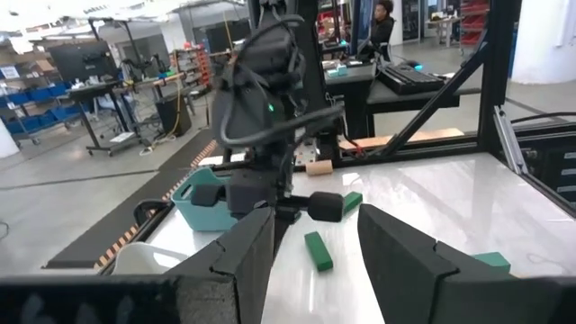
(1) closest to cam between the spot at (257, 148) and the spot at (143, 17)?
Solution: The spot at (257, 148)
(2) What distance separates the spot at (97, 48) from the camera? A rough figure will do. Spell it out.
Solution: Three hundred seventy-seven centimetres
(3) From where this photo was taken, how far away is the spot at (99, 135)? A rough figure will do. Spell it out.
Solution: Four hundred fifty-five centimetres
